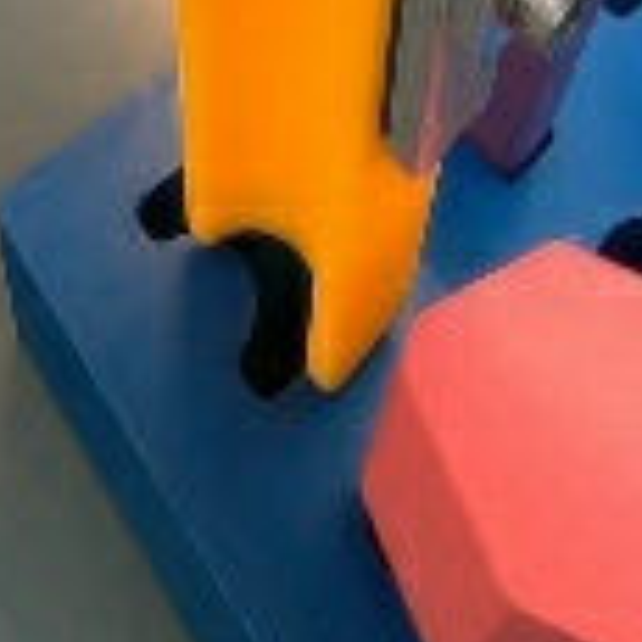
Measure the straight-line distance from the spot at (482, 521) to the spot at (103, 639). Measure in millimetres. Tell me briefly.
Looks like 120 millimeters.

How far would I have to move to get from the spot at (181, 298) to the spot at (466, 566) in a straight line (millimetres)? Answer in a sentence.
The distance is about 87 millimeters.

Work out how far the spot at (209, 265) is from the camera's viewpoint. Measure in millimetres. Tell me briefly.
Roughly 208 millimeters.

The spot at (103, 639) and the spot at (482, 521): which one is nearer to the camera? Answer in a sentence.
The spot at (482, 521) is closer.

Could you estimate how far the spot at (460, 175) is from the camera (millimetres)? Tell me briefly.
229 millimeters, roughly.

Of the spot at (466, 566) and the spot at (203, 555), which has the smaller depth? Answer in a sentence.
The spot at (466, 566) is the nearer one.

what is distance of the spot at (181, 298) to the camera
Measure in millimetres. Tell me briefly.
Approximately 204 millimeters.

